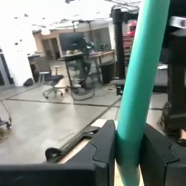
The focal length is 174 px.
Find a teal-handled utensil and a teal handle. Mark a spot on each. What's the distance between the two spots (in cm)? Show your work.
Teal-handled utensil: pixel (138, 86), depth ≈ 7.6 cm
Teal handle: pixel (125, 161), depth ≈ 8.4 cm
Offset across the image ≈ 3.6 cm
Depth offset = 8.4 − 7.6 = 0.8 cm
Distance = √(offset across the image² + depth offset²) = √(3.6² + 0.8²) = 3.7 cm
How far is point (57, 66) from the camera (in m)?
5.038
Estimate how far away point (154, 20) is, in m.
0.071
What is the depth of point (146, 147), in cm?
7.9
